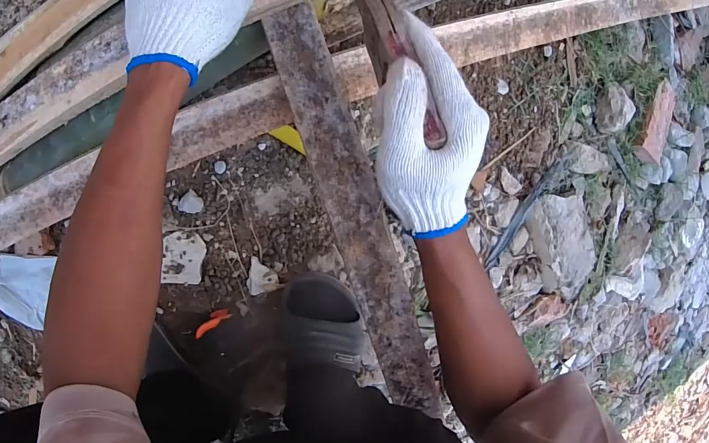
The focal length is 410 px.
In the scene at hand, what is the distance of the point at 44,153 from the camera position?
0.329 metres

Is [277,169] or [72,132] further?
[277,169]

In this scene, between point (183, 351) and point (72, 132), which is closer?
point (72, 132)

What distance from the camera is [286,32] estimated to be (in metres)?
0.327

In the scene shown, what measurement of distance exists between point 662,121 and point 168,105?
77.6 centimetres

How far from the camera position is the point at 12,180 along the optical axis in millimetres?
332

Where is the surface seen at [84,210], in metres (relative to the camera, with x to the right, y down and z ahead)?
(-0.171, -0.004, 0.222)

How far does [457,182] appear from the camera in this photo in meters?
0.286

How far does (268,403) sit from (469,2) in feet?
2.103

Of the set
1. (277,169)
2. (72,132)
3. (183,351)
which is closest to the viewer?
(72,132)

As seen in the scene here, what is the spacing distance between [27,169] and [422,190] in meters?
0.393

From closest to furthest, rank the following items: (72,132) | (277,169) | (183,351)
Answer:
1. (72,132)
2. (277,169)
3. (183,351)

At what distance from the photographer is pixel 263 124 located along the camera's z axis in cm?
36.9

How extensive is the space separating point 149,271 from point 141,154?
0.260ft

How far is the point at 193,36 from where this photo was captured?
25.6cm

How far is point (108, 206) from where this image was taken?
0.224 meters

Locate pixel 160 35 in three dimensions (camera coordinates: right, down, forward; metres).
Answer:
(-0.137, -0.131, 0.248)

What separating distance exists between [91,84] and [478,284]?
1.199 ft

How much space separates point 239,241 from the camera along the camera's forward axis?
512 mm

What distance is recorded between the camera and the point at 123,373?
0.725 feet

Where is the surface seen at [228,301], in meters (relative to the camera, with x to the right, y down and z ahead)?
(-0.167, 0.109, 0.530)

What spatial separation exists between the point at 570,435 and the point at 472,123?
0.833 ft
